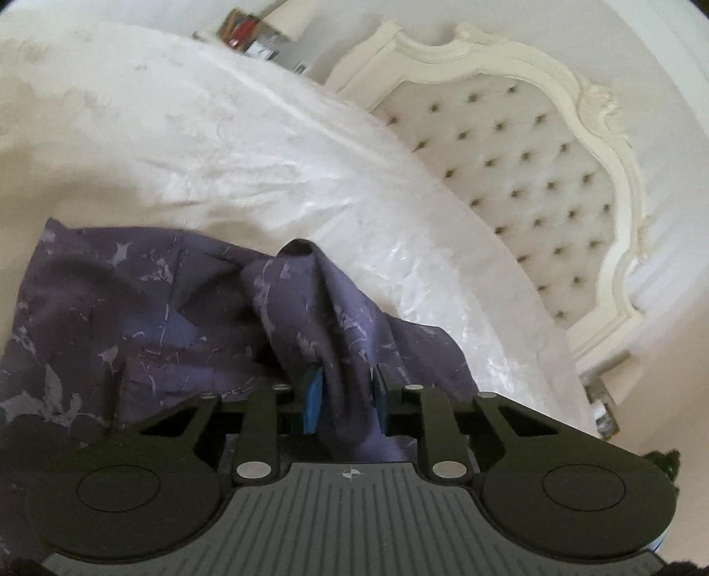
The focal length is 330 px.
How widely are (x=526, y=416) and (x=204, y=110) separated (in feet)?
1.436

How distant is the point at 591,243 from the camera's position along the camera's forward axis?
1228 millimetres

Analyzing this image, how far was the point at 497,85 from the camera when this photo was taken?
45.63 inches

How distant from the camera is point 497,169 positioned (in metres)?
1.275

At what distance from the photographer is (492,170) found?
1285mm

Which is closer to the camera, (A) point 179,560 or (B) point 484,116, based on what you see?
(A) point 179,560

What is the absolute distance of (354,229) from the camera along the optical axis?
0.453 metres

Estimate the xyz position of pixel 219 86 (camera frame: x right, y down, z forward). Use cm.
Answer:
(-21.3, -32.5, 43.5)

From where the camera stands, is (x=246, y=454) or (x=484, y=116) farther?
(x=484, y=116)

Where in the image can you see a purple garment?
(145, 320)

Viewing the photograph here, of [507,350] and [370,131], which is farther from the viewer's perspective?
[370,131]

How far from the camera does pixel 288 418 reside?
0.092 metres

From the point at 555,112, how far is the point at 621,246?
672 mm

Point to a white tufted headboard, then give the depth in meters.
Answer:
(524,176), 1.247 meters

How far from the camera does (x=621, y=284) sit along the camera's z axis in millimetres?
1243

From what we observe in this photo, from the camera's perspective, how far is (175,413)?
0.263 feet

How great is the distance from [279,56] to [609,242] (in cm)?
186.5

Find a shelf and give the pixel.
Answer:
(251, 39)

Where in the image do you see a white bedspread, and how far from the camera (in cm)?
(185, 146), 27.1 cm

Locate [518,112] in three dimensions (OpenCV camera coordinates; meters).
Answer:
(0.703, -0.755, 1.166)

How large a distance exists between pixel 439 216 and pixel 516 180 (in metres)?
0.616
